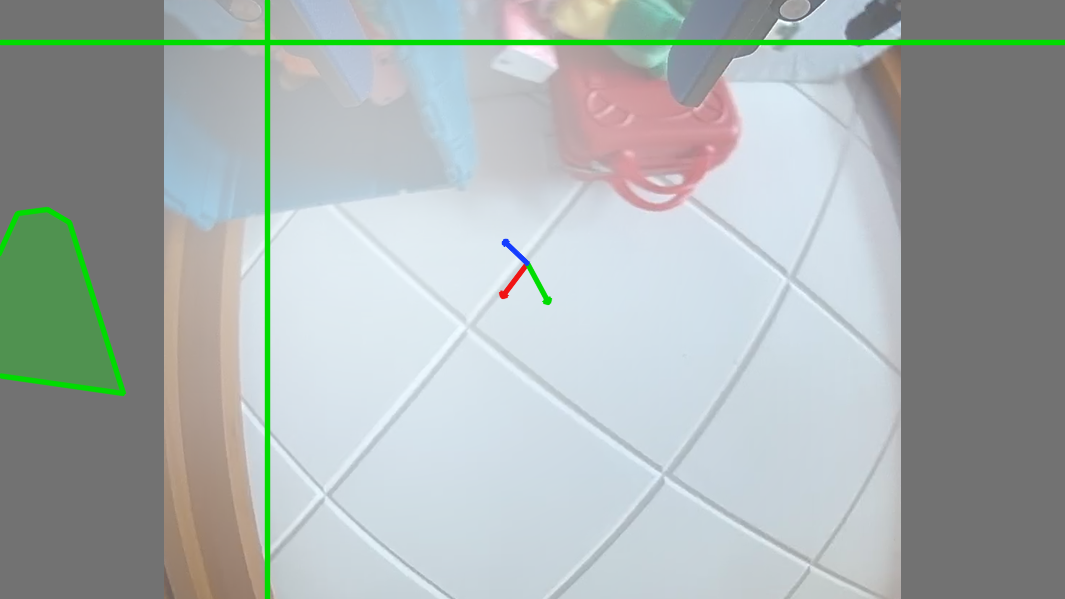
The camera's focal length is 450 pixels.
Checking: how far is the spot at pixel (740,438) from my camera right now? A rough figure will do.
70 cm

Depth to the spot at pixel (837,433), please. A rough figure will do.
69 cm

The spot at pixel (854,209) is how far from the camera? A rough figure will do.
75 cm

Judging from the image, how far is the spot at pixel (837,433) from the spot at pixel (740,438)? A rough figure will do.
22 cm

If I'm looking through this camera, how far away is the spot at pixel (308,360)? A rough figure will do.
73 cm

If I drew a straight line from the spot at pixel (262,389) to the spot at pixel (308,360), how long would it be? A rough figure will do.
12 cm

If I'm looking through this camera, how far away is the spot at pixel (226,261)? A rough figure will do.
66 cm

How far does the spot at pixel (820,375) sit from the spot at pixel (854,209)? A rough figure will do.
36 cm

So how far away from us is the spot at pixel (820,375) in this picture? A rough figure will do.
71 cm

